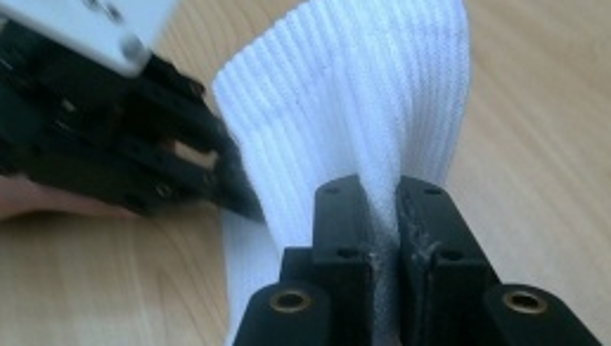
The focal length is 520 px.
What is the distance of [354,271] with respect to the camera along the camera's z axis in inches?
2.96

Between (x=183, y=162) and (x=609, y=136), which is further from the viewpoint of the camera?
(x=609, y=136)

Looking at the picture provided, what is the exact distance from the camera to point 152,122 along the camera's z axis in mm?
233

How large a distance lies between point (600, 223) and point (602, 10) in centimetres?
16.5

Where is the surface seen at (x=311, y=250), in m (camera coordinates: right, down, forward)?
(0.001, 0.012, 0.082)

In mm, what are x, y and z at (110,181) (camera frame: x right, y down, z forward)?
(-76, 4, 205)

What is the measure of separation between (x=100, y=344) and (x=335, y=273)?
20.1 centimetres

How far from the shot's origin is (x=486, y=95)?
0.977 ft

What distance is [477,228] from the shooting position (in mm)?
248

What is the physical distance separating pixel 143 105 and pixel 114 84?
0.136ft

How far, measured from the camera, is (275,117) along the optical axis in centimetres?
11.9

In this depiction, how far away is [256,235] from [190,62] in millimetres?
152

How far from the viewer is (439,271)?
7.4 centimetres

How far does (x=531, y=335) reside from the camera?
6.2cm

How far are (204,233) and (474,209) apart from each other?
0.452 feet

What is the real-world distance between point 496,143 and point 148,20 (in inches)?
7.54

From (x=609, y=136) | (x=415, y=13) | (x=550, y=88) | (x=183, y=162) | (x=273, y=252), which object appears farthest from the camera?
(x=550, y=88)

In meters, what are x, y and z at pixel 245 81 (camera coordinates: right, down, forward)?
(-0.014, -0.021, 0.122)

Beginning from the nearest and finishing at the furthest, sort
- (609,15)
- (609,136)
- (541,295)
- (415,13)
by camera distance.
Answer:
(541,295), (415,13), (609,136), (609,15)

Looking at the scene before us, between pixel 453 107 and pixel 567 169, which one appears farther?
pixel 567 169

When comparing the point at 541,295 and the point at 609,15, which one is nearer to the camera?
the point at 541,295

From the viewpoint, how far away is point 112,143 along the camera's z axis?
0.203 m

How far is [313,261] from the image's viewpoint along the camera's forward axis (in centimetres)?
7.5
